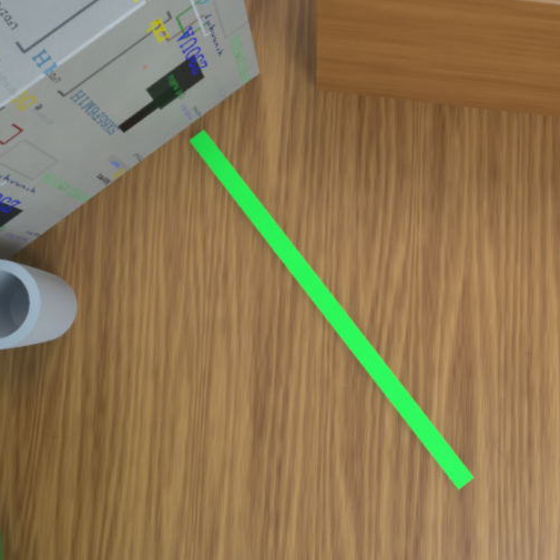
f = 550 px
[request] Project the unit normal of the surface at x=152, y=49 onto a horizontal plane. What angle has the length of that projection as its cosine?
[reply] About 0°.
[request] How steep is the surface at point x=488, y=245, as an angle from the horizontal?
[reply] About 0°.
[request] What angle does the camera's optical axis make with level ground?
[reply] About 84°.
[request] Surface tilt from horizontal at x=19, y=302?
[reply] About 0°.
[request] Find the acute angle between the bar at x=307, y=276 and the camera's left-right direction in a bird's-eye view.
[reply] About 53°.
